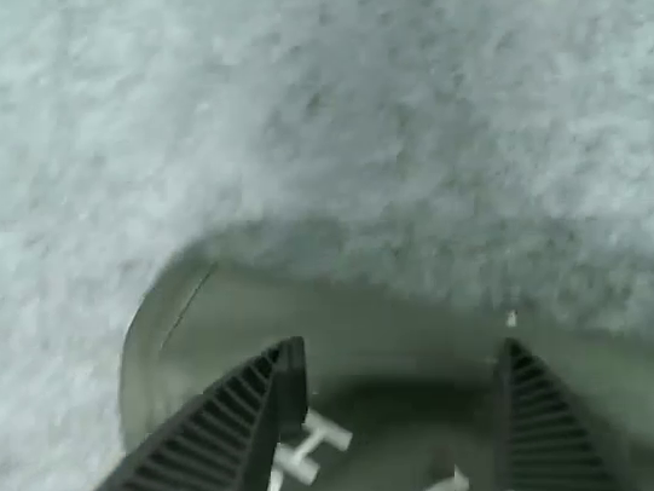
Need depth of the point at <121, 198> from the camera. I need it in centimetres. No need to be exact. About 18 centimetres
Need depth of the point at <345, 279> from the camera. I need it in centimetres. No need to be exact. About 18 centimetres
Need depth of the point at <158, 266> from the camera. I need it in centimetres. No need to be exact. About 18 centimetres
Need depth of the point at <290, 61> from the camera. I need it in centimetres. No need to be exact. About 17 centimetres
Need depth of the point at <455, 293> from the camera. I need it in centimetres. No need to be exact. About 18 centimetres
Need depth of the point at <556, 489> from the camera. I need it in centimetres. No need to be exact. About 8 centimetres
